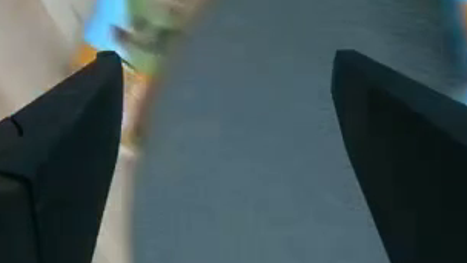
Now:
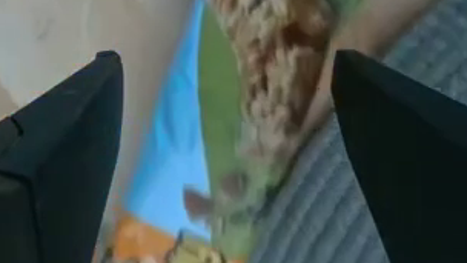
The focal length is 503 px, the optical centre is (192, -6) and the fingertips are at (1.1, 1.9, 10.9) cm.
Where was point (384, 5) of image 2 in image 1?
out of view
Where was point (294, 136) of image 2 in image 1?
out of view
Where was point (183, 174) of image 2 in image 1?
[109, 17]
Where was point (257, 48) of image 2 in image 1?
out of view
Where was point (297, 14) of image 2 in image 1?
out of view
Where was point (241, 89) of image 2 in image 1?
out of view
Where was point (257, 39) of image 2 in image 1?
out of view
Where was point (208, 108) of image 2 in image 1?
out of view
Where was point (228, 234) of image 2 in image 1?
[138, 56]
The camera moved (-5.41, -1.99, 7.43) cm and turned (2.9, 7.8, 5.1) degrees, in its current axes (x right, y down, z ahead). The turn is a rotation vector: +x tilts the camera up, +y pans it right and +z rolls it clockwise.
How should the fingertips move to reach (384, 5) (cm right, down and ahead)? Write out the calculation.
Same point in image 1: out of view, so can't triangulate
Depth: about 12.0 cm
Right of the camera = (x - centre x) * depth / focal length = (384 - 192) * 12.0 / 503 = 4.6 cm
Down from the camera = (y - centre y) * depth / focal length = (5 - (-6)) * 12.0 / 503 = 0.3 cm
Offset = (right, down, depth) - fingertips = (4.6, 0.3, 12.0) - (1.1, 1.9, 10.9) = (3.5, -1.6, 1.1) cm
Is that point where the fingertips would close? no
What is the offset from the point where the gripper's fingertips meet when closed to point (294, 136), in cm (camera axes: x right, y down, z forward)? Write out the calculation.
Same point in image 1: out of view, so can't triangulate
Depth: about 11.3 cm
Right of the camera = (x - centre x) * depth / focal length = (294 - 192) * 11.3 / 503 = 2.3 cm
Down from the camera = (y - centre y) * depth / focal length = (136 - (-6)) * 11.3 / 503 = 3.2 cm
Offset = (right, down, depth) - fingertips = (2.3, 3.2, 11.3) - (1.1, 1.9, 10.9) = (1.2, 1.3, 0.4) cm
Is that point where the fingertips would close? maybe
